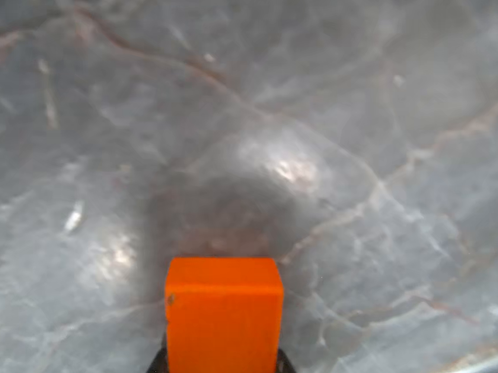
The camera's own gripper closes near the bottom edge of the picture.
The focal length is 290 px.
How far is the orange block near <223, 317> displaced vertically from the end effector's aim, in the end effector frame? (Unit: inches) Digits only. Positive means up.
1.2
